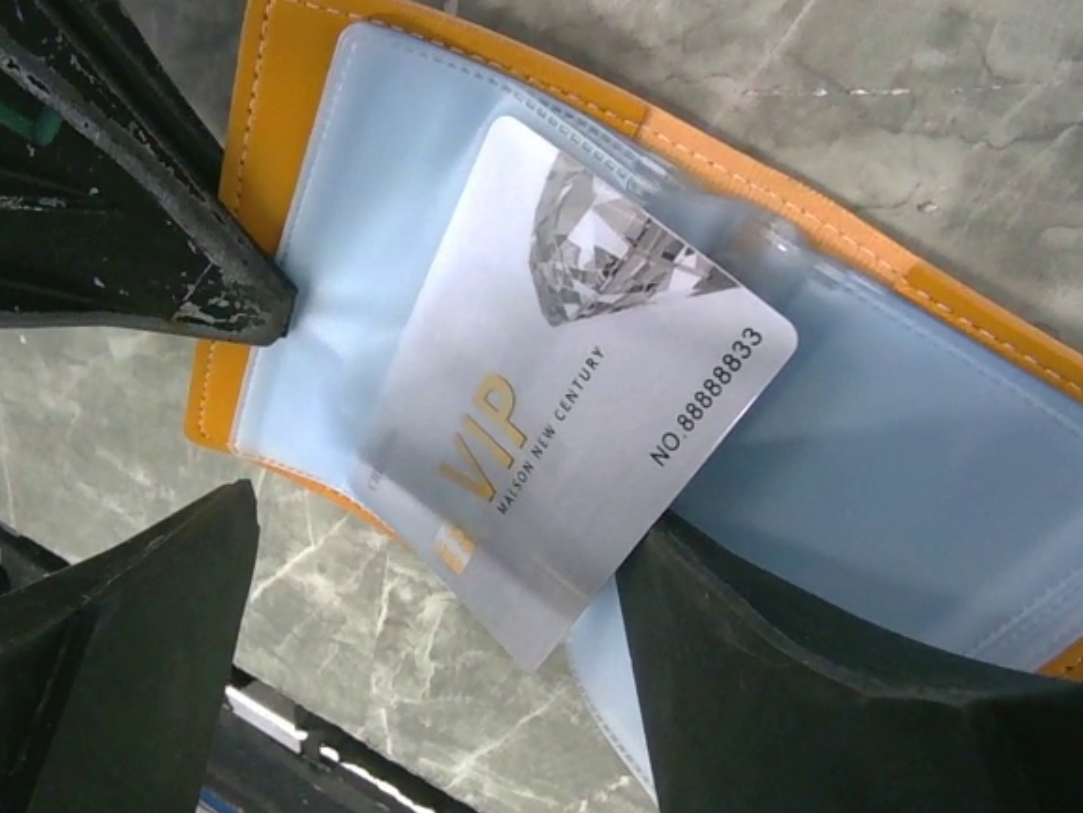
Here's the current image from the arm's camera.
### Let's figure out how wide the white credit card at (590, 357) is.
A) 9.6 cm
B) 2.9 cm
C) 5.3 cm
C)

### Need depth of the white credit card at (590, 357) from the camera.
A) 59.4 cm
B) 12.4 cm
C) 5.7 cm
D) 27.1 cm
B)

